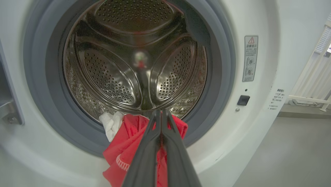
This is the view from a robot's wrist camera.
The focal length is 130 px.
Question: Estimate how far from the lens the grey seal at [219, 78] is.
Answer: 23.6 centimeters.

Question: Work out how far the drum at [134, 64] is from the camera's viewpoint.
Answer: 51.1 centimeters.

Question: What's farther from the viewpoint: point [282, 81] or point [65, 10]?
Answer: Point [282, 81].

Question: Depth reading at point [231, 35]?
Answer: 19.6 centimeters.

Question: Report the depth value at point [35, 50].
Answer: 14.9 centimeters.

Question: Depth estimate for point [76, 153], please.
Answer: 22.8 centimeters.

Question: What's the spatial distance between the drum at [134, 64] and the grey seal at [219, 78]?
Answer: 36.9 centimeters.

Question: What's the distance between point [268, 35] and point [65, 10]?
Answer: 28.6 centimeters.

